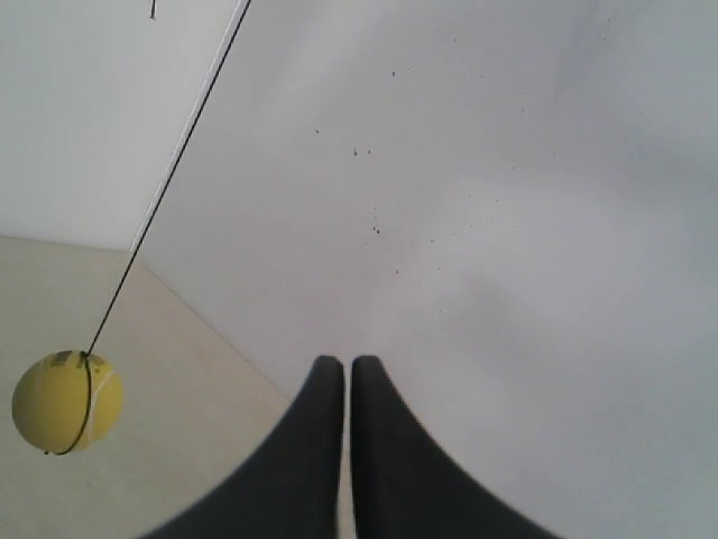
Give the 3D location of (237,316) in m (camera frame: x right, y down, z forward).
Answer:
(-0.216, 0.126, 0.993)

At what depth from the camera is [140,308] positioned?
990mm

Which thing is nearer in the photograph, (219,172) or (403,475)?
(403,475)

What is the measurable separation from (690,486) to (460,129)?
1.705 feet

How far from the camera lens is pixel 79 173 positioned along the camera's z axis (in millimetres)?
968

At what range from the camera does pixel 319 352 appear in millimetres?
890

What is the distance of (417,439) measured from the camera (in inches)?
3.27

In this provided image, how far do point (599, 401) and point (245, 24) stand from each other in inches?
33.47

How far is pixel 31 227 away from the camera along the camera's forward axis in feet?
3.183

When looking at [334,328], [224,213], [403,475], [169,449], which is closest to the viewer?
[403,475]

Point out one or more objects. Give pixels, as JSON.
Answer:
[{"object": "ball", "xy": [66, 402]}]

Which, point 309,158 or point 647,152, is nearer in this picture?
point 647,152

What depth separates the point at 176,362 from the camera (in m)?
0.869

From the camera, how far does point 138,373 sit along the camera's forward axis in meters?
0.793

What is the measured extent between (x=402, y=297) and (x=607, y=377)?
0.954ft

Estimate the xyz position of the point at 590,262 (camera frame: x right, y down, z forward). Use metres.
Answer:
(0.291, 0.021, 0.695)

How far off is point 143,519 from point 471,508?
1.928 ft

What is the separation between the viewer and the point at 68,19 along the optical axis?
2.700 ft
